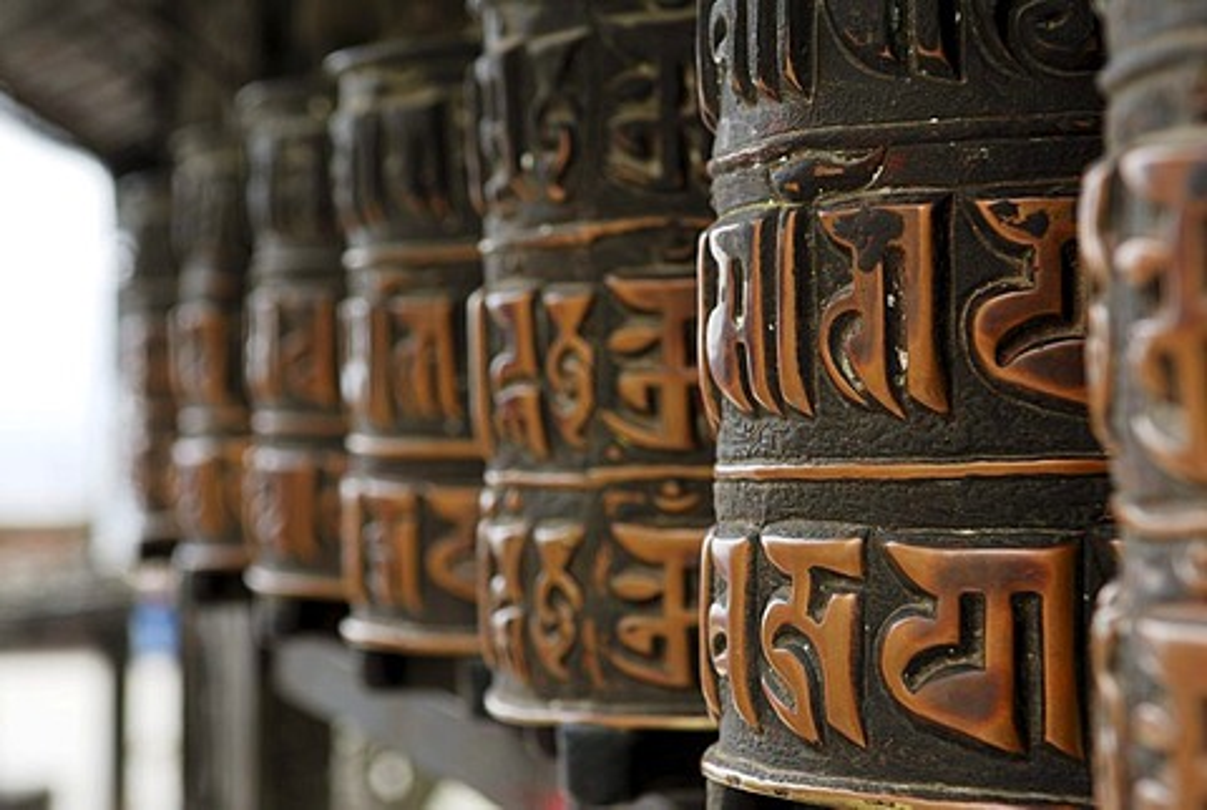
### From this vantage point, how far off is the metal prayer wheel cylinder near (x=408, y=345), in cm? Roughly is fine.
182 centimetres.

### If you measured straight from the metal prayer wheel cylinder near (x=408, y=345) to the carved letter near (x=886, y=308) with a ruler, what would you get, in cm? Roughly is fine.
67 centimetres.

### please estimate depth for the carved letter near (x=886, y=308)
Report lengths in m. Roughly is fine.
1.17 metres.

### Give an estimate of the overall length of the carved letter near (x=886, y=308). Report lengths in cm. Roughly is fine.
7 centimetres.

